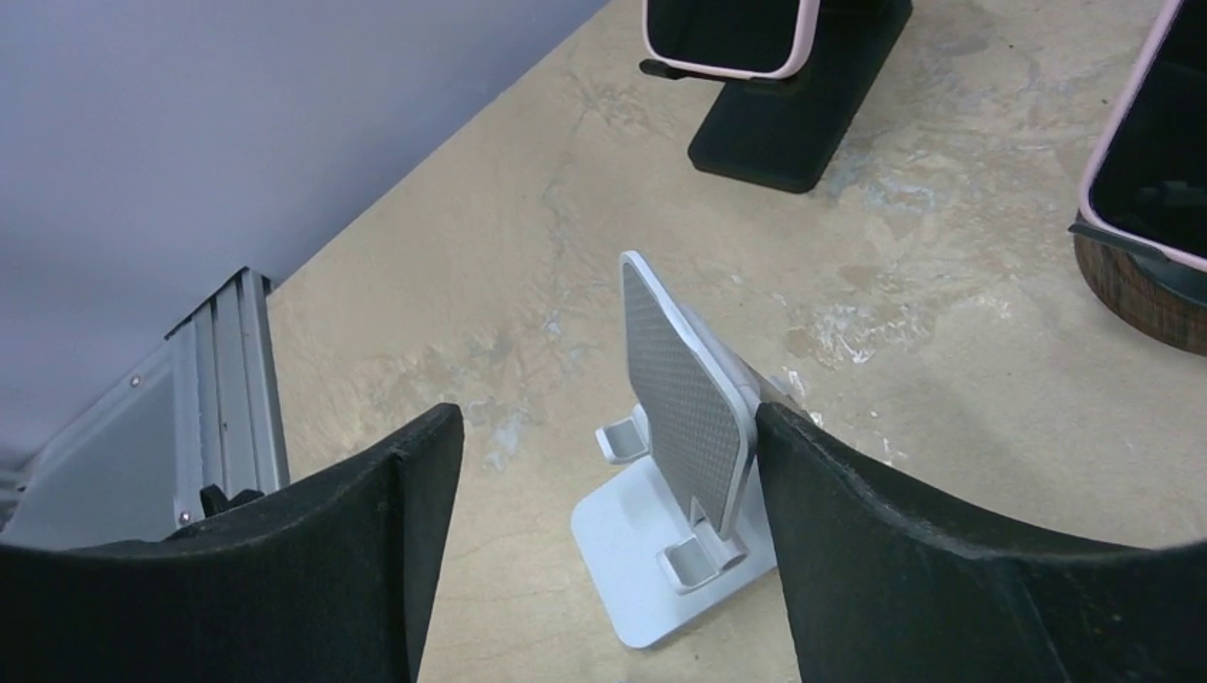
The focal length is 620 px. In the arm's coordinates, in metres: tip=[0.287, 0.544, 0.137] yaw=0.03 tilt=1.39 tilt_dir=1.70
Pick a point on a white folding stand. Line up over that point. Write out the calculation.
White folding stand: pixel (659, 522)
Spot straight below the gripper: (676, 461)
Gap right in the picture: about -0.035 m
Gap up in the picture: about -0.002 m
Picture right, in the arm's axes = (cos(yaw), sin(yaw)) = (cos(0.03), sin(0.03)) = (1.000, 0.030)
Picture up, in the arm's axes = (-sin(yaw), cos(yaw)) = (-0.030, 1.000)
Move = gap right * picture right + gap up * picture up = -0.035 * (1.000, 0.030) + (-0.002) * (-0.030, 1.000) = (-0.035, -0.003) m
New position = tip + move = (0.287, 0.544) + (-0.035, -0.003) = (0.252, 0.541) m
Distance to move = sqrt((-0.035)^2 + (-0.003)^2) = 0.035 m
Already lined up (within 0.02 m)? 0.035 >= 0.02, so no
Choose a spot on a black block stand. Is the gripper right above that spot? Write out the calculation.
Black block stand: pixel (777, 121)
Spot straight below the gripper: (676, 461)
Gap right in the picture: about 0.036 m
Gap up in the picture: about 0.181 m
Picture right, in the arm's axes = (cos(yaw), sin(yaw)) = (cos(0.03), sin(0.03)) = (1.000, 0.030)
Picture up, in the arm's axes = (-sin(yaw), cos(yaw)) = (-0.030, 1.000)
Move = gap right * picture right + gap up * picture up = 0.036 * (1.000, 0.030) + 0.181 * (-0.030, 1.000) = (0.031, 0.182) m
New position = tip + move = (0.287, 0.544) + (0.031, 0.182) = (0.318, 0.726) m
Distance to move = sqrt(0.031^2 + 0.182^2) = 0.185 m
Lined up (within 0.02 m)? 0.185 >= 0.02, so no
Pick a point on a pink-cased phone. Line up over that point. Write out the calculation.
Pink-cased phone: pixel (1174, 255)
Spot straight below the gripper: (676, 461)
Gap right in the picture: about 0.138 m
Gap up in the picture: about 0.045 m
Picture right, in the arm's axes = (cos(yaw), sin(yaw)) = (cos(0.03), sin(0.03)) = (1.000, 0.030)
Picture up, in the arm's axes = (-sin(yaw), cos(yaw)) = (-0.030, 1.000)
Move = gap right * picture right + gap up * picture up = 0.138 * (1.000, 0.030) + 0.045 * (-0.030, 1.000) = (0.137, 0.049) m
New position = tip + move = (0.287, 0.544) + (0.137, 0.049) = (0.424, 0.593) m
Distance to move = sqrt(0.137^2 + 0.049^2) = 0.145 m
Already lined up (within 0.02 m)? 0.145 >= 0.02, so no
